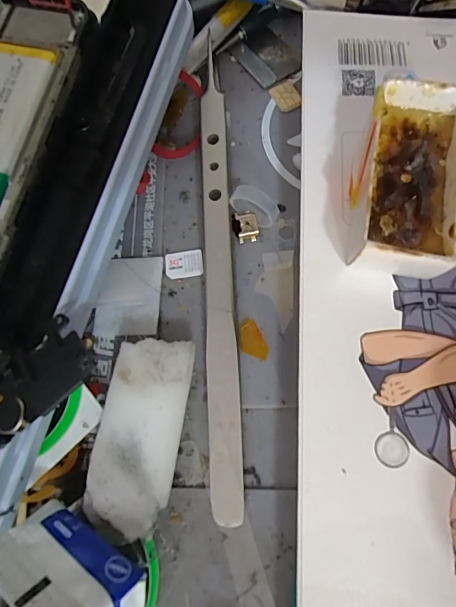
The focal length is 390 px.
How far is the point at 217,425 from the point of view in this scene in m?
0.110

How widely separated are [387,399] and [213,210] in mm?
72

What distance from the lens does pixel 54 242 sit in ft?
0.352

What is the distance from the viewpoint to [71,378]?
85 millimetres

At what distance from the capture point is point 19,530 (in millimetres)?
89

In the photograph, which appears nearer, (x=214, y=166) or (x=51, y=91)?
(x=51, y=91)

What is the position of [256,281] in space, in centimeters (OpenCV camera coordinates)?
(0.9, -0.7, 12.3)

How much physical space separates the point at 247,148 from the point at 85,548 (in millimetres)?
125

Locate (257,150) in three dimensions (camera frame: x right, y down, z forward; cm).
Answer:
(1.0, -5.5, 13.6)

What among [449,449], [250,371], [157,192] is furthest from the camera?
[157,192]

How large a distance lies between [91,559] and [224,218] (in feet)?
0.302

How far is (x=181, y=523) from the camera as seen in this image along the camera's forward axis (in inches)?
4.19

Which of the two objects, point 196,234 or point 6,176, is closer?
point 6,176

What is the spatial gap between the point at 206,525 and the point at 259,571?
1.6 centimetres

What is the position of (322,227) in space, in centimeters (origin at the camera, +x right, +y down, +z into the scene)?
(2.6, -2.1, 10.8)

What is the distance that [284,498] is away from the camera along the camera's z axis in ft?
0.345

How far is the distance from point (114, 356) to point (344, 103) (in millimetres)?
106

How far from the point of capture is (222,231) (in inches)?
4.72

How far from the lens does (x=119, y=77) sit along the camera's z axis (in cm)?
11.7

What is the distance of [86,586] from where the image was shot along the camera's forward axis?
3.19 inches

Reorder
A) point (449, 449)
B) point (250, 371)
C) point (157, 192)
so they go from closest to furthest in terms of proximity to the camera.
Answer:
point (449, 449) < point (250, 371) < point (157, 192)

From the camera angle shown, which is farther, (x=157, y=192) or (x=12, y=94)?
(x=157, y=192)

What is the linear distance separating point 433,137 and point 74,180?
0.098 metres
